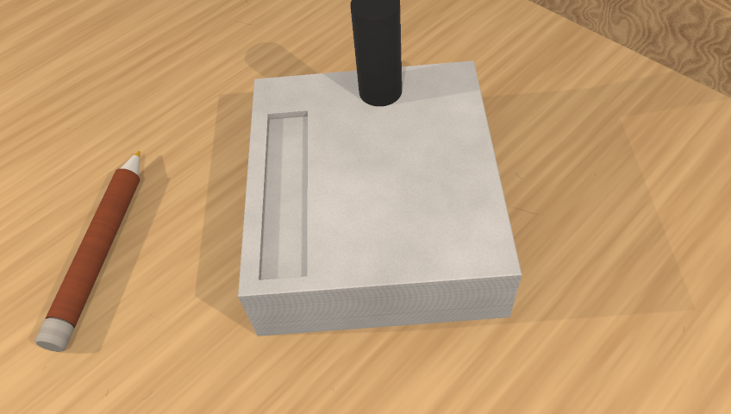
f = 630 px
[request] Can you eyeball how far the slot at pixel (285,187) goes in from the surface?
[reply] 0.4cm
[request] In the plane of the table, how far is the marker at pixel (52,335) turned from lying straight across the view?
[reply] 82°
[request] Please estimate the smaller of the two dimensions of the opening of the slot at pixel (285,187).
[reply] 2.2cm
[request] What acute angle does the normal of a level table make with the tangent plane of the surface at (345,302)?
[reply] 0°
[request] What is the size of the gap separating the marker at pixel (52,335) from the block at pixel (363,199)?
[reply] 7.2cm
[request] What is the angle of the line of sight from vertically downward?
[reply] 36°
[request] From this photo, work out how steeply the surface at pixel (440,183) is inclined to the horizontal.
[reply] 0°
